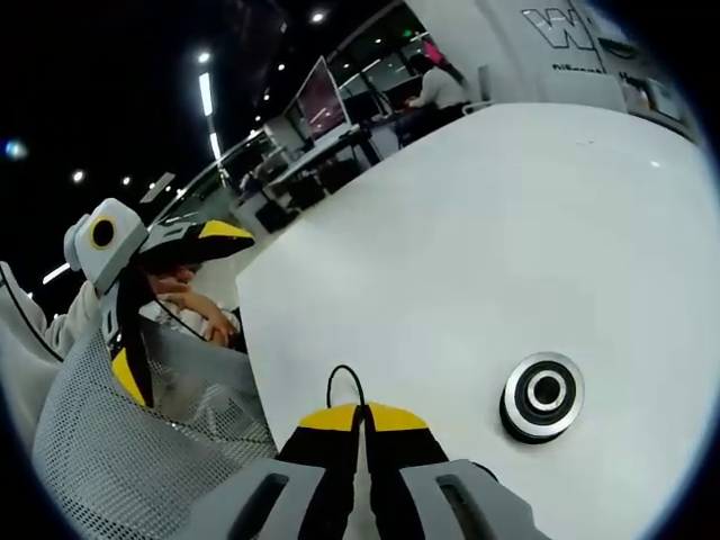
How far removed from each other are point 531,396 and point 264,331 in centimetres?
26.1

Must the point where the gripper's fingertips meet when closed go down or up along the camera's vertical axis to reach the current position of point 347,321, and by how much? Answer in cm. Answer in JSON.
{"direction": "up", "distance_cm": 3.2}

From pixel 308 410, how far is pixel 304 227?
1.209 ft

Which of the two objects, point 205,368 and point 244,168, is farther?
point 244,168

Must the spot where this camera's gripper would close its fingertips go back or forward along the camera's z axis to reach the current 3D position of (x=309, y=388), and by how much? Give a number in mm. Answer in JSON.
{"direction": "forward", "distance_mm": 43}

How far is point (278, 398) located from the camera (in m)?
0.175

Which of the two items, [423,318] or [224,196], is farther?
[224,196]

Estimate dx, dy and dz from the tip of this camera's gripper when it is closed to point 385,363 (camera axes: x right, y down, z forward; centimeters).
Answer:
(1.1, -0.9, 2.9)

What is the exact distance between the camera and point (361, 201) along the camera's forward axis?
398mm

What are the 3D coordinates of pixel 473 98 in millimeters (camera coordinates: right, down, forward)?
(1042, -1783, 1549)

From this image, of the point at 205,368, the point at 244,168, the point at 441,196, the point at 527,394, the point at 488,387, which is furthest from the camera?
the point at 244,168

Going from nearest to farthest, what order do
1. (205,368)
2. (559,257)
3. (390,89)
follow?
(559,257) < (205,368) < (390,89)

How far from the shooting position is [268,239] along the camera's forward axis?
133.01 inches

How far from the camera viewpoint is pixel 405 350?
0.155 meters

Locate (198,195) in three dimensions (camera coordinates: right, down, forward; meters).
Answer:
(-3.563, -1.976, 3.982)

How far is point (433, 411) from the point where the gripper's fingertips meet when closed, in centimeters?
3.7

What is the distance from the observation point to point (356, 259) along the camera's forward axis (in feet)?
0.878

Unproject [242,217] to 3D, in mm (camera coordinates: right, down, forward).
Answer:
(-1944, -1107, 3377)

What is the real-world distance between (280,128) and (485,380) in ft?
17.809

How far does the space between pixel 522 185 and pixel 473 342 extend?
0.694 feet

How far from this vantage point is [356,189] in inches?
18.53

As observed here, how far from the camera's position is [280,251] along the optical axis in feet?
1.388

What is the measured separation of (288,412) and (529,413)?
162 millimetres

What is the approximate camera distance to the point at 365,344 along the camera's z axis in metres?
0.176

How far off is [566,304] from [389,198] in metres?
0.295

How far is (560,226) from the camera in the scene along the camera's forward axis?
151 millimetres

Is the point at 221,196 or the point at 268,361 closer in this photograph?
the point at 268,361
